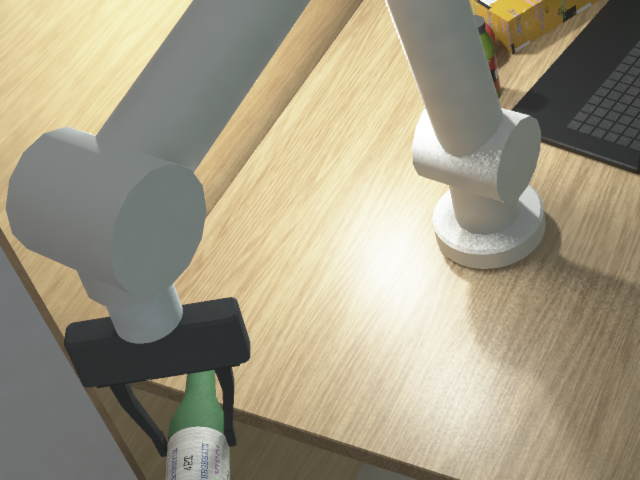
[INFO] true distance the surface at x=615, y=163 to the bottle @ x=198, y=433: 73 centimetres
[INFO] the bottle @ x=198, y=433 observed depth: 116 centimetres
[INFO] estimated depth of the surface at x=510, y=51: 182 centimetres
